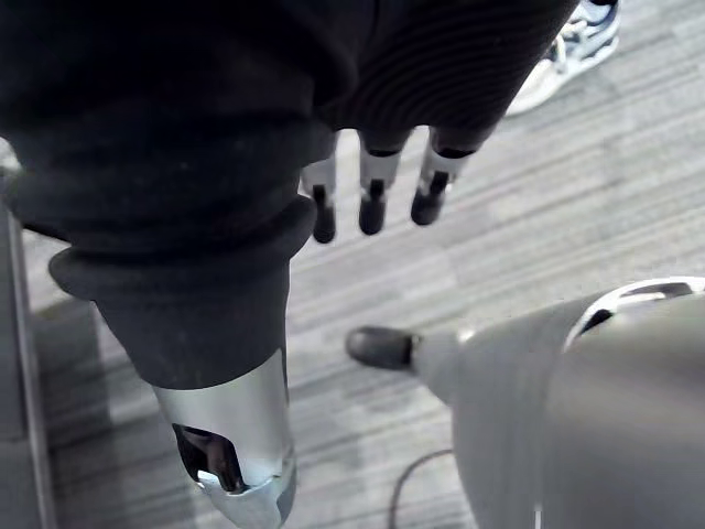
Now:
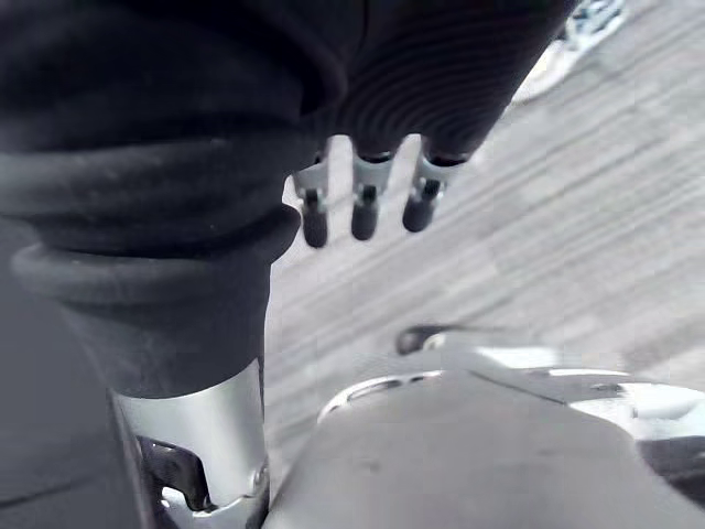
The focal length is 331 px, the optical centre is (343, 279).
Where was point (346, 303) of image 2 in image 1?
[299, 295]
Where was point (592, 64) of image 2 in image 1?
[576, 90]
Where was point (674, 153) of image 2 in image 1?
[637, 194]
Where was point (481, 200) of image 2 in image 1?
[450, 209]
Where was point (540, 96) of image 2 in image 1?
[523, 114]
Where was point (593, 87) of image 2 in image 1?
[573, 115]
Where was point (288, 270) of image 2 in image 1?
hidden
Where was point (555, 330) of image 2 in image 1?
hidden
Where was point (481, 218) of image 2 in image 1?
[447, 228]
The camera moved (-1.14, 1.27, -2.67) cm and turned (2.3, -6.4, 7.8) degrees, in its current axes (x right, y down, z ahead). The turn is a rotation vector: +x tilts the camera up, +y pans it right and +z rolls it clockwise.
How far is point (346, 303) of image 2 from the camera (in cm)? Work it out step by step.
In image 1: (299, 295)
Lens distortion: small
With the camera's turn undone = (299, 295) rotated by (-2.3, 6.4, -7.8) degrees = (340, 311)
Disparity in y = 311 - 303 = 8 px, too small to triangulate
Depth ≈ 61.9 cm
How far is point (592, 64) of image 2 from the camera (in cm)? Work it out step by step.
In image 1: (576, 90)
Lens distortion: small
With the camera's turn undone = (576, 90) rotated by (-2.3, 6.4, -7.8) degrees = (599, 58)
Disparity in x = 599 - 592 = 7 px, too small to triangulate
Depth ≈ 51.5 cm
